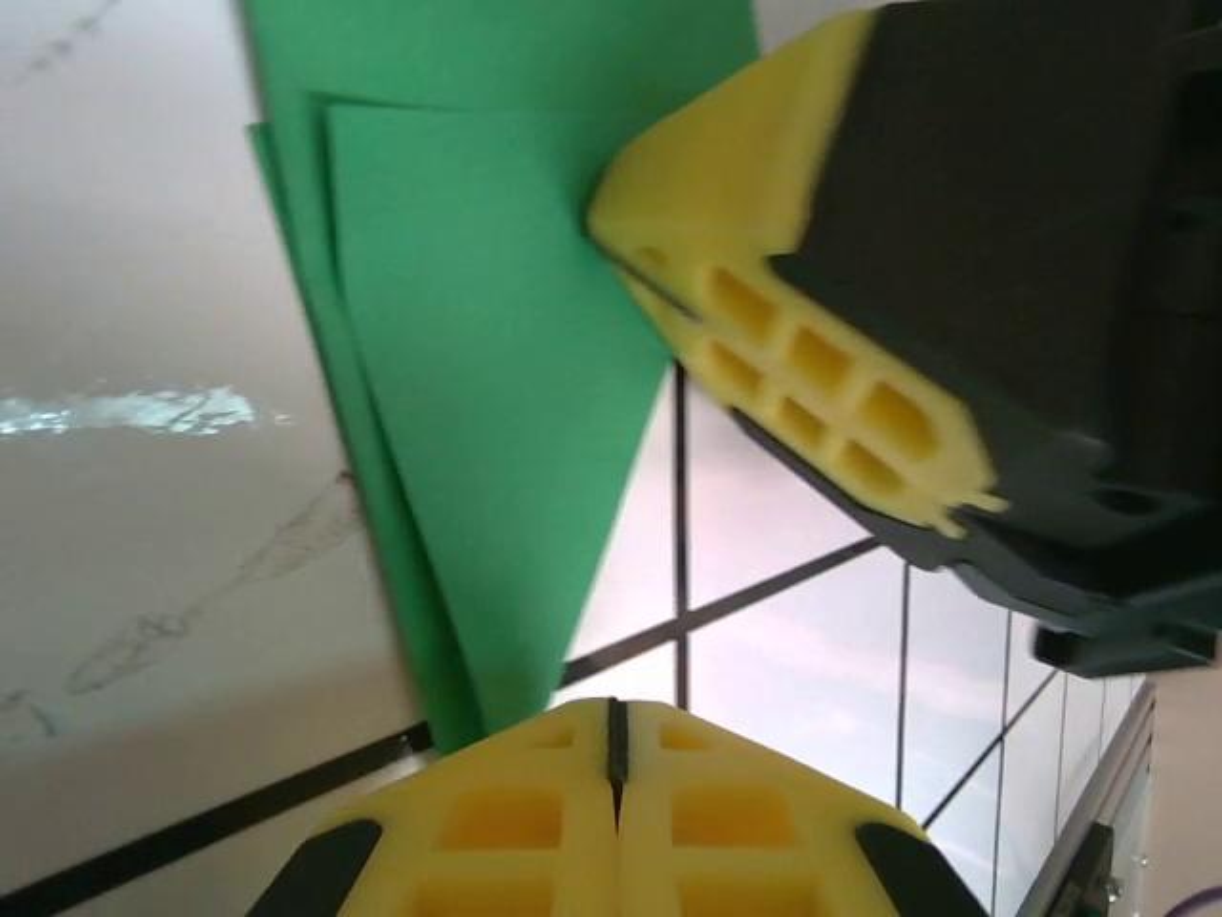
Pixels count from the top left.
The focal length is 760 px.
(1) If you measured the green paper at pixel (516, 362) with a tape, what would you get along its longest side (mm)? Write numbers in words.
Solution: eighty millimetres
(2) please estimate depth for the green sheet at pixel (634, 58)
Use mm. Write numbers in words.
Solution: one hundred fourteen millimetres
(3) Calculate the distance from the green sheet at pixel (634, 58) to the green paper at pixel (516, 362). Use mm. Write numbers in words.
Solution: fifty-two millimetres
